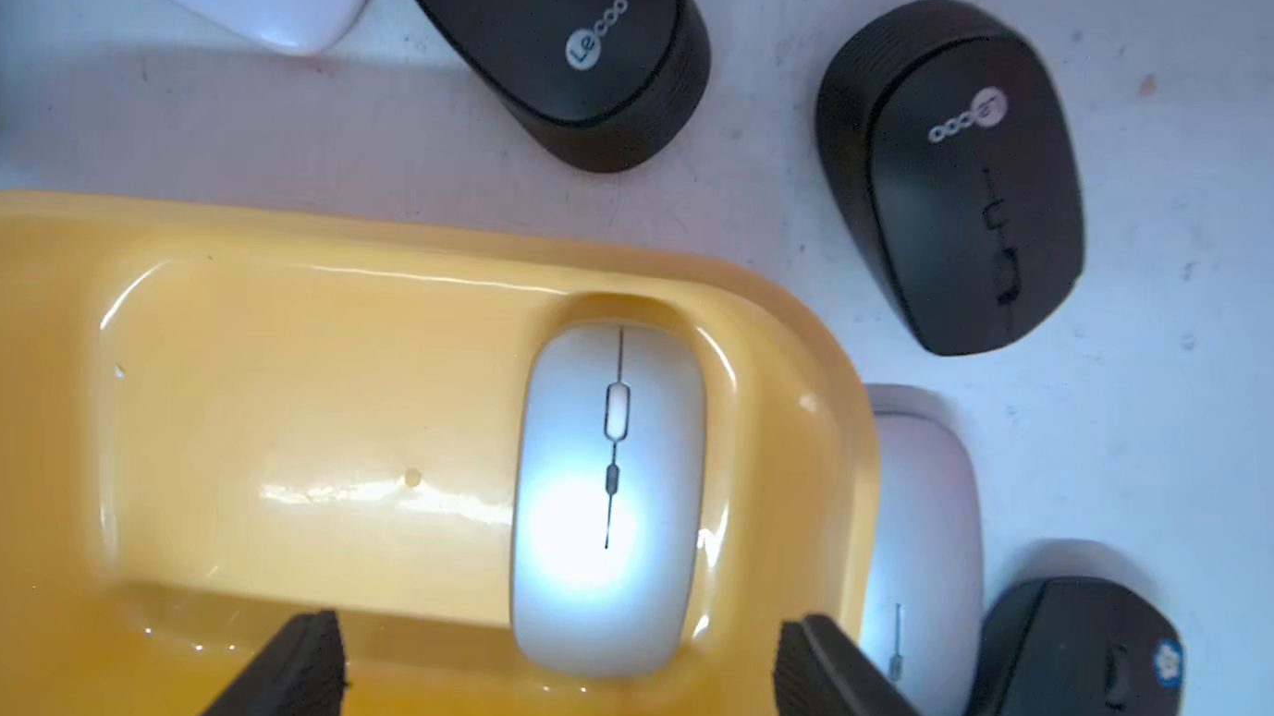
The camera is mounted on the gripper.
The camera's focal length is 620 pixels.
Estimate the distance from the camera to the white mouse at (x=605, y=544). A rough figure will do.

19 cm or so.

Determine whether the white mouse at (x=605, y=544) is narrower than 2.8 cm. True or false?

False.

wondering how long the white mouse at (x=605, y=544) is
A rough figure will do.

I'd guess 11 cm.

